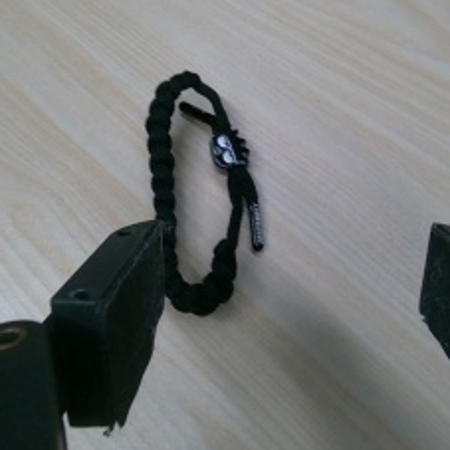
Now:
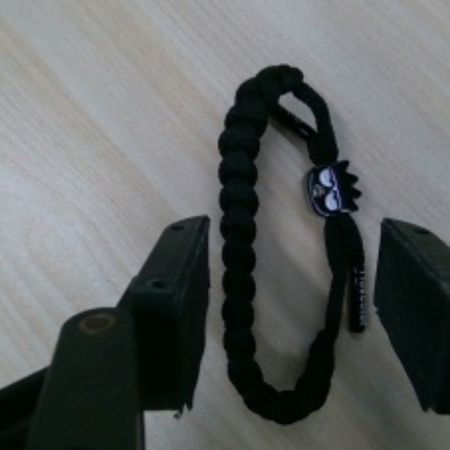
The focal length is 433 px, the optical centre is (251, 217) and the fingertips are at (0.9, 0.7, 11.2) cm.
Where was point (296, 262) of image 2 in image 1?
[210, 207]
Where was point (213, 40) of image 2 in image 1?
[144, 71]
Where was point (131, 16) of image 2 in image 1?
[89, 64]
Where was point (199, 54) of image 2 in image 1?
[135, 81]
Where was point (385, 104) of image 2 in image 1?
[267, 97]
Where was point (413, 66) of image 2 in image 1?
[284, 72]
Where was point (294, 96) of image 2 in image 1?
[194, 91]
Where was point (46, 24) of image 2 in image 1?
[31, 75]
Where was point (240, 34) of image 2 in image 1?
[163, 65]
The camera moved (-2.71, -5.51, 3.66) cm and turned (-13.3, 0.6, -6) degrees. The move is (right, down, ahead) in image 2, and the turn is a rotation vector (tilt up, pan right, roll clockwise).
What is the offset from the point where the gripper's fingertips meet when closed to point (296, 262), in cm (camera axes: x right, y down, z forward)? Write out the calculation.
In image 1: (210, 207)
Lens distortion: small
Corrected for the turn = (210, 207) rotated by (13.3, -0.6, 6) degrees = (211, 99)
Shift in y = 99 − 262 = -163 px
Pixels from centre = 99 − 217 = -118 px
Depth = (focal length × move down − pixels from centre × move ahead) / shift = (433 × (-5.51) − (-118) × 3.66) / (-163) = (-2385.83 − (-431.88)) / (-163) = -1953.95 / (-163) = 12.0 cm
Right of the camera = (x − centre x) × depth / focal length = (296 − 251) × 12.0 / 433 = 1.2 cm
Down from the camera = (y − centre y) × depth / focal length = (262 − 217) × 12.0 / 433 = 1.2 cm
Offset = (right, down, depth) − fingertips = (1.2, 1.2, 12.0) − (0.9, 0.7, 11.2) = (0.3, 0.5, 0.8) cm
If I closed now, would that point be between the fingertips? maybe
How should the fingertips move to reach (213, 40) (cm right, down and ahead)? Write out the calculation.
In image 1: (144, 71)
Lens distortion: small
Corrected for the turn = (144, 71) rotated by (13.3, -0.6, 6) degrees = (150, -66)
Shift in y = -66 − 40 = -106 px
Pixels from centre = -66 − 217 = -283 px
Depth = (focal length × move down − pixels from centre × move ahead) / shift = (433 × (-5.51) − (-283) × 3.66) / (-106) = (-2385.83 − (-1035.78)) / (-106) = -1350.05 / (-106) = 12.7 cm
Right of the camera = (x − centre x) × depth / focal length = (213 − 251) × 12.7 / 433 = -1.1 cm
Down from the camera = (y − centre y) × depth / focal length = (40 − 217) × 12.7 / 433 = -5.2 cm
Offset = (right, down, depth) − fingertips = (-1.1, -5.2, 12.7) − (0.9, 0.7, 11.2) = (-2.0, -5.9, 1.5) cm
If I closed now, would that point be between the fingertips? no
